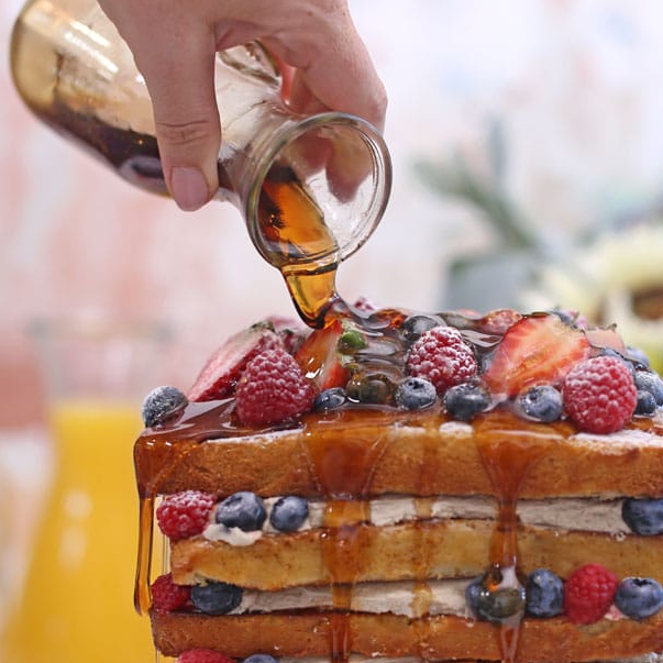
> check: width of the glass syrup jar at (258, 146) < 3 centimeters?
no
